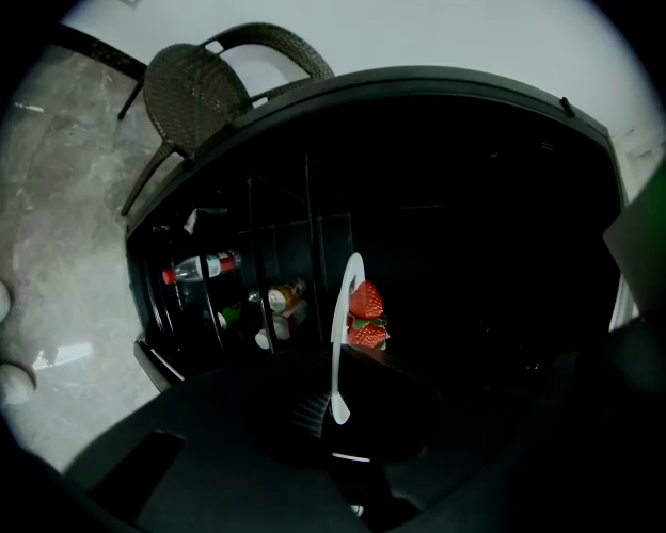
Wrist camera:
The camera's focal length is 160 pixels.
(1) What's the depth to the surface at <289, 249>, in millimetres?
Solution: ~423 mm
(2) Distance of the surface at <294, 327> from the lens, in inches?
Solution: ~14.6 in
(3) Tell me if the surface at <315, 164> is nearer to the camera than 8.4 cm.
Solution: nope
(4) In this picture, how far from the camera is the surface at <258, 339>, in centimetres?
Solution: ~30.3 cm
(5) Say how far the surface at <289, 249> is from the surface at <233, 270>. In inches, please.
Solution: ~7.6 in
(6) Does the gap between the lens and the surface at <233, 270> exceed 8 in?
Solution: yep
